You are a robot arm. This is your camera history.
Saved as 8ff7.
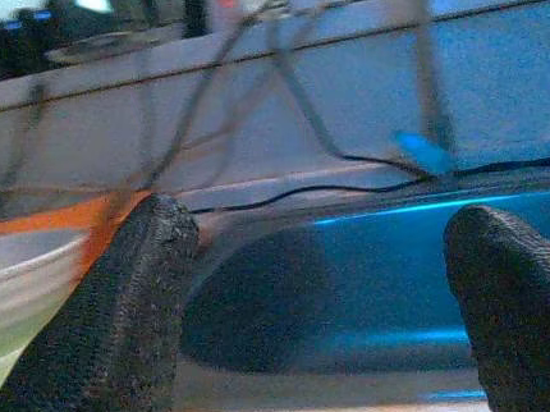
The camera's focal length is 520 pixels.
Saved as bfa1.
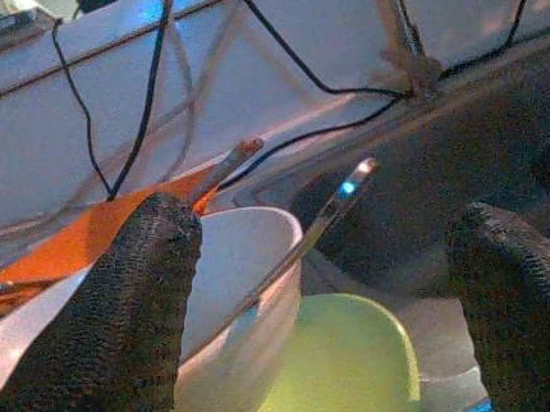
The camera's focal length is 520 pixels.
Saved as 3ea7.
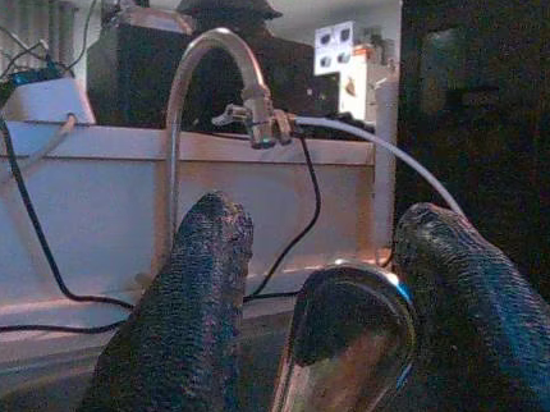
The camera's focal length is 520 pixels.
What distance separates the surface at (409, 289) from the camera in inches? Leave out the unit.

3.5

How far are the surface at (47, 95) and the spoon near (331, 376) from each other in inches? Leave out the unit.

19.3

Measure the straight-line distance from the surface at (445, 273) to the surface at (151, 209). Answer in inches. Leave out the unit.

22.1

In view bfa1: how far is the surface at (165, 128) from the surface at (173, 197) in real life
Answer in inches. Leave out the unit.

19.4

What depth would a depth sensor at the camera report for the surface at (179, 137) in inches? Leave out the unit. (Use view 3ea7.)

22.6

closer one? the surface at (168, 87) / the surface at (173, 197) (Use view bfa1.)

surface at (173, 197)

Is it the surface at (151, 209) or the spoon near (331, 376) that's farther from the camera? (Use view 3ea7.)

surface at (151, 209)

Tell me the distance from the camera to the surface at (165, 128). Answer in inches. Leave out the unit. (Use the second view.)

22.6

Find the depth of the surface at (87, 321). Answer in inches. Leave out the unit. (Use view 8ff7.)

2.7

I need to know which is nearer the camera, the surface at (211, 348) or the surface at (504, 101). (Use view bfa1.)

surface at (211, 348)

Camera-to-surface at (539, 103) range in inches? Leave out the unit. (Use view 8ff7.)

22.9

